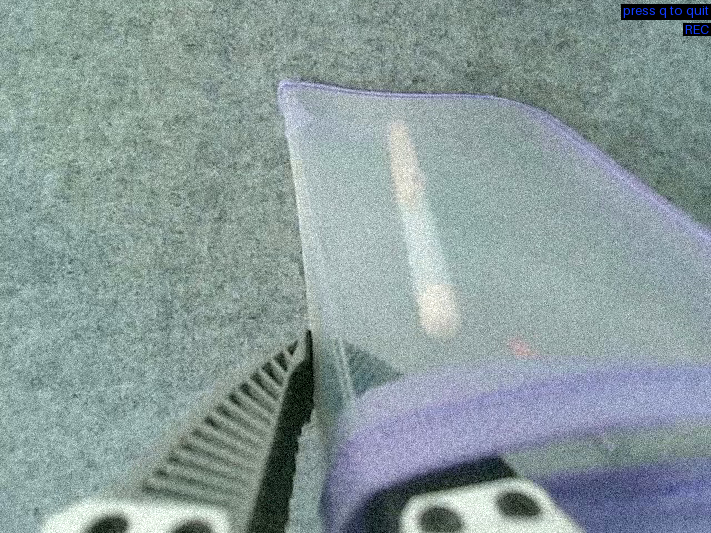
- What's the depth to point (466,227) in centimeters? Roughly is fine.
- 24 centimeters
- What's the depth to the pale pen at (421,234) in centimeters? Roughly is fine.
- 23 centimeters
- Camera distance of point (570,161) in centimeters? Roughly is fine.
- 25 centimeters
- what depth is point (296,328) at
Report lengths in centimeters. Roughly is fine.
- 26 centimeters
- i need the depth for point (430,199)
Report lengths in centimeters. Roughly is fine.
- 24 centimeters
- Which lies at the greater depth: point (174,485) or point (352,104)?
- point (352,104)
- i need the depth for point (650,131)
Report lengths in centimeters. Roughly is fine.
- 27 centimeters
